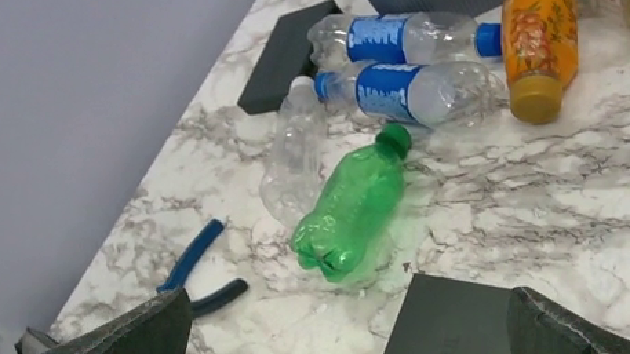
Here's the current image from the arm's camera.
(1) If the photo is flipped horizontally, on which side of the orange bottle at (538, 30) would the green bottle at (352, 207) appear: left or right?
1: left
2: right
Solution: 2: right
(2) The orange bottle at (538, 30) sits toward which compass direction, east or west, if this photo was taken with the camera level and looking south?
1: west
2: east
Solution: 1: west
